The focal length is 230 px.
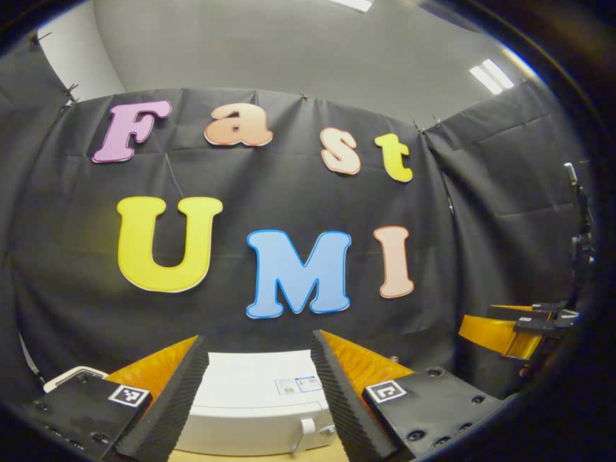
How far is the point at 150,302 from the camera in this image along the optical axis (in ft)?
1.686

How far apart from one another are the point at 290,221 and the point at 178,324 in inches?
20.36

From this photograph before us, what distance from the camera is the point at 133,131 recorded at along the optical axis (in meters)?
0.605

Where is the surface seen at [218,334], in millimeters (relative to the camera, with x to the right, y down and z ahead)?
(-253, 360, 581)

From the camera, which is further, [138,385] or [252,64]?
[252,64]

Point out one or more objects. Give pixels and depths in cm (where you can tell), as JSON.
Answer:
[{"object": "toaster", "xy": [57, 383]}, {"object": "white microwave", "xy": [254, 403], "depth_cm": 29.4}]

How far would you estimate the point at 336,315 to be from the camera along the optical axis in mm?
741

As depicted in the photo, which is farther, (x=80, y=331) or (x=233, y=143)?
(x=233, y=143)

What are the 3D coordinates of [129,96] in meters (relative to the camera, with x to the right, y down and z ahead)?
(-0.758, -0.732, 0.619)

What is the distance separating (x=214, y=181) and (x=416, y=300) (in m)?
0.946

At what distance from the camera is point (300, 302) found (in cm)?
70.4

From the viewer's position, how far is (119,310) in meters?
0.460

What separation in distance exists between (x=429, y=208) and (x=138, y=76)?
2776 mm

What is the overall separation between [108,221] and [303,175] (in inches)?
27.44

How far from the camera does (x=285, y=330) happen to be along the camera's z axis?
2.185ft

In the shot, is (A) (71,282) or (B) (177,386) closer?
(B) (177,386)

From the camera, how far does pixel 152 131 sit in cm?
63.7

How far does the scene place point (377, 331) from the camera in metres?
0.777
